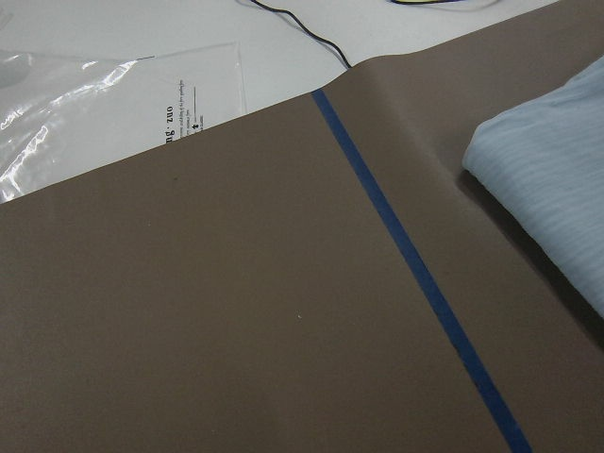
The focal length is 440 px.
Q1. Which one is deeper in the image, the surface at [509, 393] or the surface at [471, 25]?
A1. I'd go with the surface at [471, 25].

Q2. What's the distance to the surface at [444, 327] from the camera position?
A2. Roughly 10.5 inches.

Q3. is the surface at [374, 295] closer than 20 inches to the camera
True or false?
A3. true

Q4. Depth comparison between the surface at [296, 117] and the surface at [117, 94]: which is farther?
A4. The surface at [117, 94] is further away.

